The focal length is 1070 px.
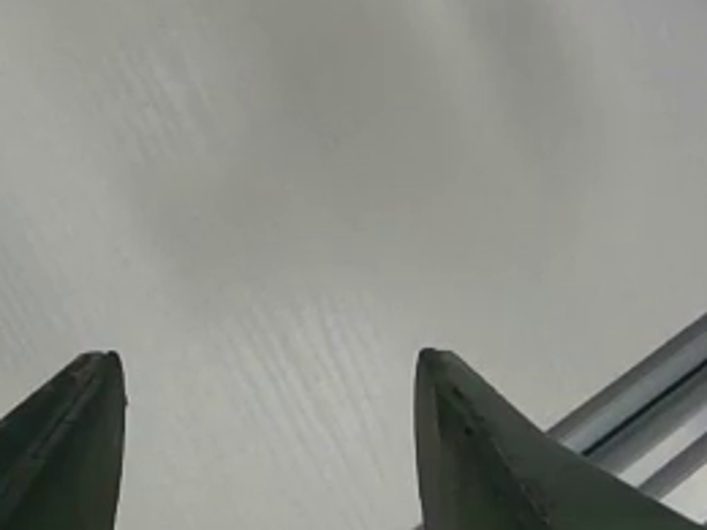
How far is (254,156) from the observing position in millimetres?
332

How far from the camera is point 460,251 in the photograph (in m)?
0.368

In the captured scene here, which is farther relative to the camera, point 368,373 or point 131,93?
point 368,373

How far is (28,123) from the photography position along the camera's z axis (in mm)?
299

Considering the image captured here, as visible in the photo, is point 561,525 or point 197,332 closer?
point 561,525

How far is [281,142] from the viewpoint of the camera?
0.336m

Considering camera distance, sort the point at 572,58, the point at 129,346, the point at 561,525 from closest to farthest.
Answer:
the point at 561,525 < the point at 129,346 < the point at 572,58

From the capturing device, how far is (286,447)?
0.337m

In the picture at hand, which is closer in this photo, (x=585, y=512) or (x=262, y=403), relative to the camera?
(x=585, y=512)

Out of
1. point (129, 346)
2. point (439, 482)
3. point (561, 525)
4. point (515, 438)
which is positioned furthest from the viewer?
point (129, 346)

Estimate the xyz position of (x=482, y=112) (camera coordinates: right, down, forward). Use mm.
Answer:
(44, -53, 371)

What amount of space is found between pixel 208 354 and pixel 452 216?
9.9 cm

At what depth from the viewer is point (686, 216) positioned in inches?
16.44

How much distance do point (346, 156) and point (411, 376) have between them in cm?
7.7

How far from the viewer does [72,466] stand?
11.0 cm

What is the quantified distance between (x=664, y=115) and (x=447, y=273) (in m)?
0.115

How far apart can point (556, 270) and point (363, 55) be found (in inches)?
4.17

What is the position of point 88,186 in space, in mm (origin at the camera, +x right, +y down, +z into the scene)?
(-78, -23, 307)

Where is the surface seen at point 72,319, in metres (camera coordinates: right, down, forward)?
(-0.082, 0.016, 0.305)

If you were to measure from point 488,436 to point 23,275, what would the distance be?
0.712 ft

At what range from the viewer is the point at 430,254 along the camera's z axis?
0.362 m

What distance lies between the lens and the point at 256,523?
0.333 m

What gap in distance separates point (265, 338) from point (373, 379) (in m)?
0.042
